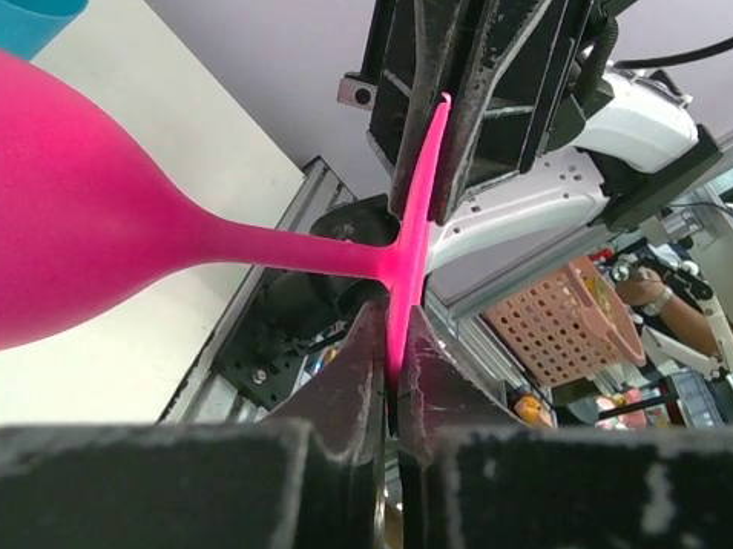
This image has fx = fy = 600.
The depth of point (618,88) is 38.9cm.
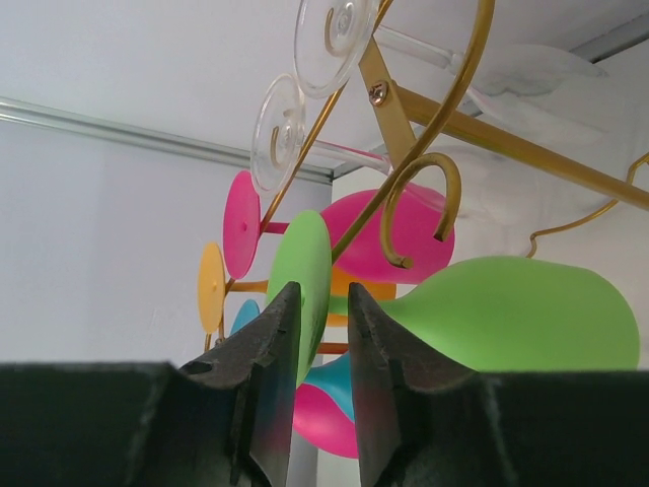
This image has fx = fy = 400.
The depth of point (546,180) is 43.9cm.
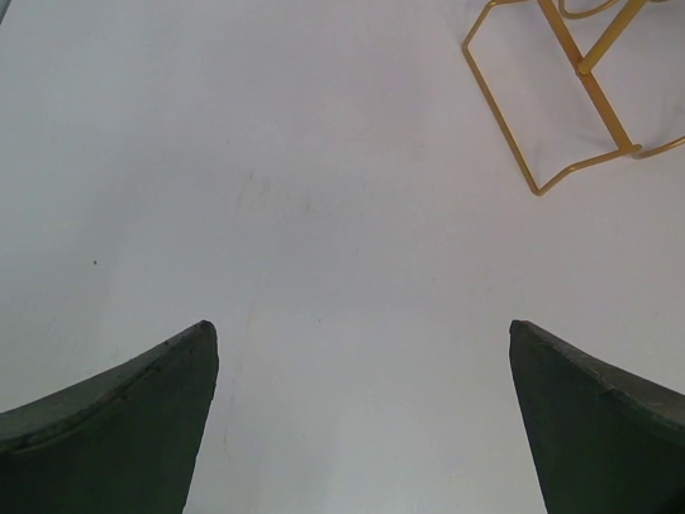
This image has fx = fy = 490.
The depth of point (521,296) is 36.1cm.
